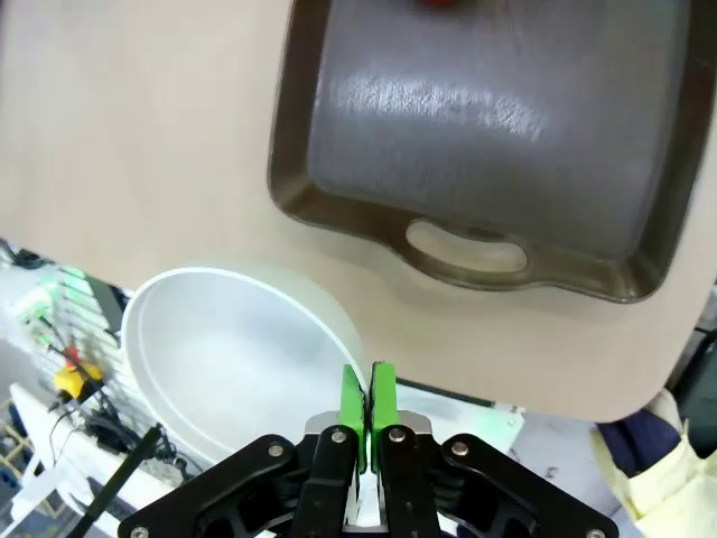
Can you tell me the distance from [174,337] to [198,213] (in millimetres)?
193

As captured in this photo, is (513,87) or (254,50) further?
(254,50)

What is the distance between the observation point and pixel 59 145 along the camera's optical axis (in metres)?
0.336

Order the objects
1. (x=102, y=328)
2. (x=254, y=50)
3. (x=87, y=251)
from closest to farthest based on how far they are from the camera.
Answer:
(x=254, y=50) → (x=87, y=251) → (x=102, y=328)

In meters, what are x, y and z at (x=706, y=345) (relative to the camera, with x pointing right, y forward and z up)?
(0.843, 0.738, -0.167)

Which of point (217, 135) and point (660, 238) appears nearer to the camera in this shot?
point (660, 238)

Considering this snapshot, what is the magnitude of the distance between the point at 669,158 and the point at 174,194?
1.281 feet

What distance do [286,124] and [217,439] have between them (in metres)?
0.199

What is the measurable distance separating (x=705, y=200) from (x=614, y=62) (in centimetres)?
12.2

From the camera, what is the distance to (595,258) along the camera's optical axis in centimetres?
25.7

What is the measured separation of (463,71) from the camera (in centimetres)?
23.3

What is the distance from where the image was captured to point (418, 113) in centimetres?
25.1

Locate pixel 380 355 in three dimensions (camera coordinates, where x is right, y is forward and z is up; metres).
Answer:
(0.014, 0.334, -0.065)

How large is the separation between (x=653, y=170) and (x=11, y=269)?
94.9 cm

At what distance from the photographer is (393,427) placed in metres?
0.106

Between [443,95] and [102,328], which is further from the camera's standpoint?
[102,328]

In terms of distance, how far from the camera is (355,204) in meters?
0.282

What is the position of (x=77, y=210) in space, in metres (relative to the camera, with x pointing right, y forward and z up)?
(-0.311, 0.361, 0.074)

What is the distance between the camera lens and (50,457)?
2.720 ft

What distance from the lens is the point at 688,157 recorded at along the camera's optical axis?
0.652 ft

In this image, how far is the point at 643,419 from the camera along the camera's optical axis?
2.634ft

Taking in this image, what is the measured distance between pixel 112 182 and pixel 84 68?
12.5 centimetres

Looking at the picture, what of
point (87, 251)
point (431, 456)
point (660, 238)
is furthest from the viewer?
point (87, 251)
